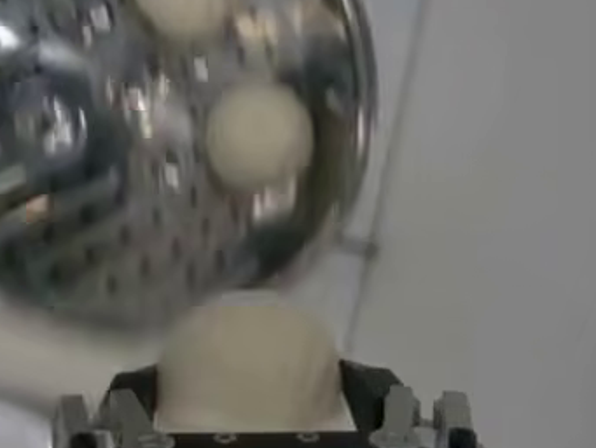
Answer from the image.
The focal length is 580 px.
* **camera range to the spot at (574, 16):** 54 centimeters.
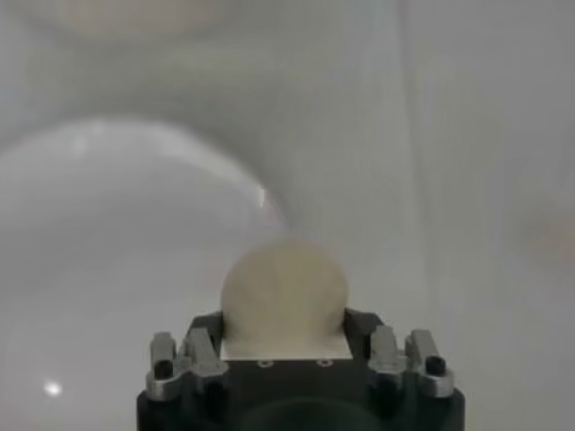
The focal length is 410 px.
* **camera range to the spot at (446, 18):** 49 centimeters.
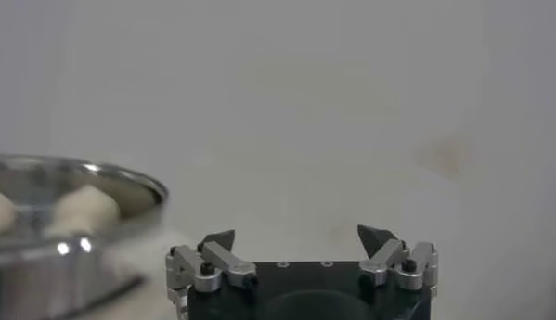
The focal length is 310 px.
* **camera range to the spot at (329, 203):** 60 centimeters.
